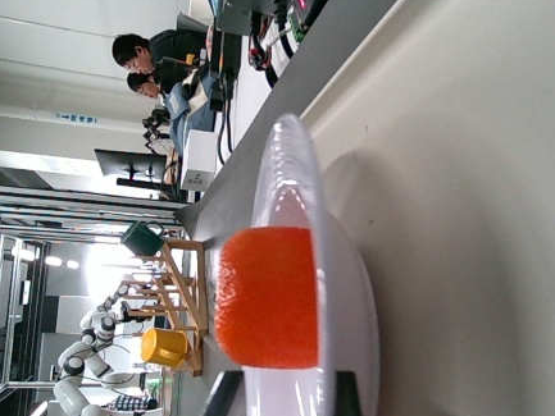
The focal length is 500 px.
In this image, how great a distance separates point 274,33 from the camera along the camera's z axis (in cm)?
49.2

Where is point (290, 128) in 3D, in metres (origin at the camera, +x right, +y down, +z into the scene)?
(0.006, -0.036, 0.230)

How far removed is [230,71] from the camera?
2.904 ft

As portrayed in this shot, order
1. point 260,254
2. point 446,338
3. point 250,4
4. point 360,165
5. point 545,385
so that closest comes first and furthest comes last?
1. point 545,385
2. point 446,338
3. point 260,254
4. point 360,165
5. point 250,4

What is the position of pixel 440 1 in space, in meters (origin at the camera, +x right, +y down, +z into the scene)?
(0.060, -0.076, 0.181)

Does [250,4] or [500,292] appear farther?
[250,4]

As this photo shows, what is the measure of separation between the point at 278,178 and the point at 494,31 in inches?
4.83

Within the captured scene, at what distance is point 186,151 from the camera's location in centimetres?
119.2

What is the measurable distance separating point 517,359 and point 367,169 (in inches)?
5.03

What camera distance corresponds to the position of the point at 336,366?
0.15m

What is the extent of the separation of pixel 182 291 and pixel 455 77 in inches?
34.43

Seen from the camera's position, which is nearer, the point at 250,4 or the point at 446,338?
the point at 446,338

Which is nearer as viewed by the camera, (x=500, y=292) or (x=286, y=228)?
(x=500, y=292)

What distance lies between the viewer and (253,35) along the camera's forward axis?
52.6 centimetres

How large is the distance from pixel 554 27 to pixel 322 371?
0.11 metres

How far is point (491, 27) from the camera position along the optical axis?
15.0 cm

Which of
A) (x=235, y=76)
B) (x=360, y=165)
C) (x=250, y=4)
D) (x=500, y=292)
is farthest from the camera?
(x=235, y=76)

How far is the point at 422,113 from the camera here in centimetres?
18.7

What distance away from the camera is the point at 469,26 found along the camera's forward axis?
16.2cm

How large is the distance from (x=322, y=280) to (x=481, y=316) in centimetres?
4.8

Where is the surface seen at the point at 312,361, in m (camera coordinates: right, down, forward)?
(0.013, 0.060, 0.189)

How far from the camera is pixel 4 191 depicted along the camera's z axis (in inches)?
53.36

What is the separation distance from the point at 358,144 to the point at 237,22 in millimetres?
373
